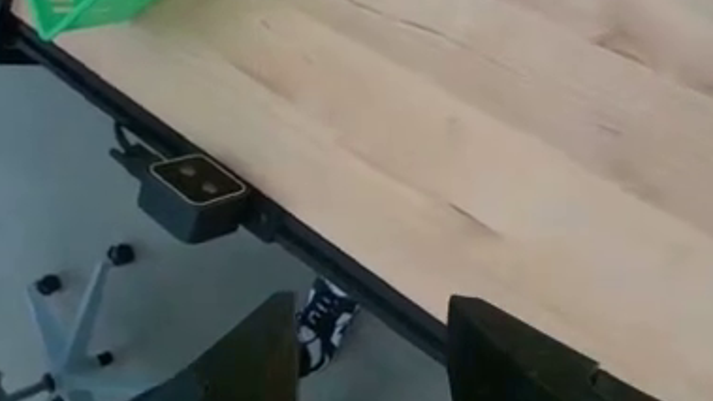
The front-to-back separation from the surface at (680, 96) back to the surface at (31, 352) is 1.68 meters.
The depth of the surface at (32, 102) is 1.74 meters.
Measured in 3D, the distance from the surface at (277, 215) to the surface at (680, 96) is 0.21 meters.
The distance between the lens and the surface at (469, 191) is 0.30 meters.
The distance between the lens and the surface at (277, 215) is 0.35 meters.
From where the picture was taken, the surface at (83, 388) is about 1.64 meters away.
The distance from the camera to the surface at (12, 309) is 1.96 meters.
